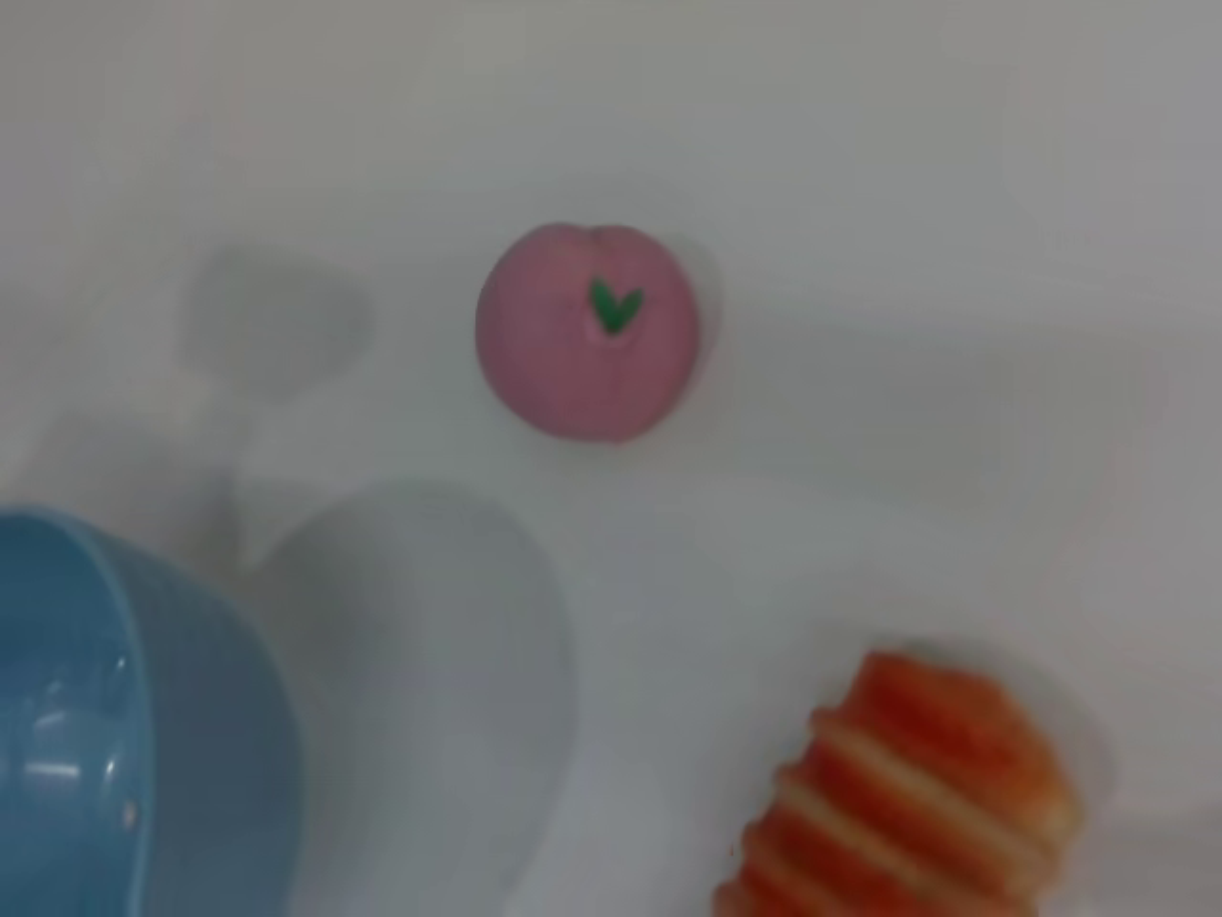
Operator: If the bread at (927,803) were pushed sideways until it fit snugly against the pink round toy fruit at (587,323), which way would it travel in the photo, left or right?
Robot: left
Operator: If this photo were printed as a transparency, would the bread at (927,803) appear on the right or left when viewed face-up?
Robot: right
